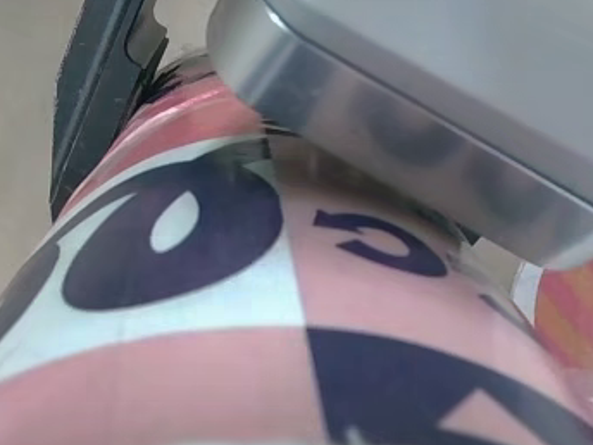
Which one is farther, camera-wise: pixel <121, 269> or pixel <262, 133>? pixel <262, 133>
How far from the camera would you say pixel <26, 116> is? around 16.7 cm
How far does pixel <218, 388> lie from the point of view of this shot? around 4.4 cm
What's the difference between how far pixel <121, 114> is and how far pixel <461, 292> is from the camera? around 5.0 cm
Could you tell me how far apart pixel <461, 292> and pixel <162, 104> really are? around 6.1 cm
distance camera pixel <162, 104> around 10.6 cm
